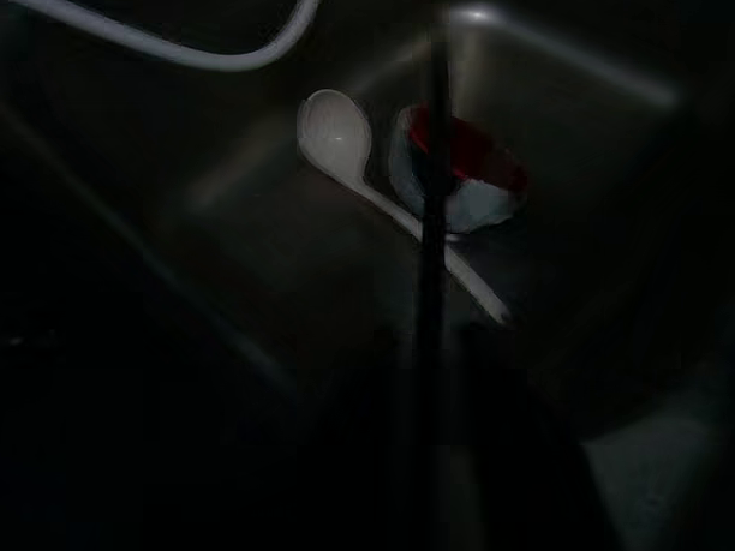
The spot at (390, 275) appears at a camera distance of 349 millimetres.
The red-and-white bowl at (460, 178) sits 316 millimetres from the camera.
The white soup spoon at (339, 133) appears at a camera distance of 402 millimetres.
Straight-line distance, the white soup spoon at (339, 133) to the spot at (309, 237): 97 millimetres.
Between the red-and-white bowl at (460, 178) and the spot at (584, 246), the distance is 105 millimetres.
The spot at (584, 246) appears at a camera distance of 340 millimetres.
